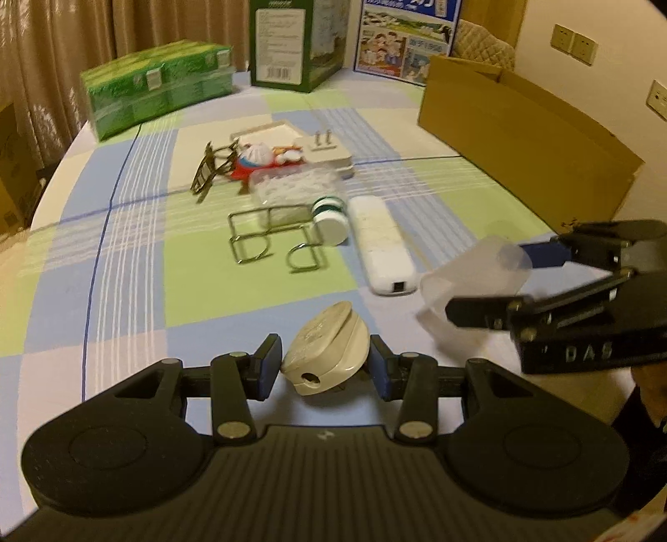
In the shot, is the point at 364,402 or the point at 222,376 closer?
the point at 222,376

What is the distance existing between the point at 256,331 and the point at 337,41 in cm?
66.2

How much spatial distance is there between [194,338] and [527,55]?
122.6 cm

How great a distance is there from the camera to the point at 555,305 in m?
0.109

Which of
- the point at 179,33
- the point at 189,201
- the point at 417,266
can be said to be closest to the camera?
the point at 417,266

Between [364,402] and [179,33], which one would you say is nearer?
[364,402]

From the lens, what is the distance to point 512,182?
0.354 m

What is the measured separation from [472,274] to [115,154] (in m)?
0.465

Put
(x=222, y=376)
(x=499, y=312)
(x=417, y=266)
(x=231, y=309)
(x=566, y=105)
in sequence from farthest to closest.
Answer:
(x=566, y=105)
(x=417, y=266)
(x=231, y=309)
(x=499, y=312)
(x=222, y=376)

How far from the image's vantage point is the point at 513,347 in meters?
0.211

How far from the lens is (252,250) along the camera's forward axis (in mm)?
259

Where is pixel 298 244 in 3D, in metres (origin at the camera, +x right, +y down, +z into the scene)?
(-0.024, -0.018, 0.268)

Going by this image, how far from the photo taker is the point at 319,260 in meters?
0.257

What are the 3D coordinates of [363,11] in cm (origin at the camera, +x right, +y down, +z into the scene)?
(8.7, -58.6, 54.0)

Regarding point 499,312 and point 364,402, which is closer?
point 499,312

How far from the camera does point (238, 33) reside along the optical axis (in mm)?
1093

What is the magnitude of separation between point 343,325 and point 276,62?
0.542 metres

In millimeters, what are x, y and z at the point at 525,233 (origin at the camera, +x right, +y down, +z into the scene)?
(234, -37, 310)

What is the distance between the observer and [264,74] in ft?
1.675

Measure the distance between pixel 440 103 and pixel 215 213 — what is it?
1.195ft

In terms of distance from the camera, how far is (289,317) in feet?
0.718

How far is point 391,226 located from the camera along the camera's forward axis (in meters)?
0.270

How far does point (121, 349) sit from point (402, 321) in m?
0.209
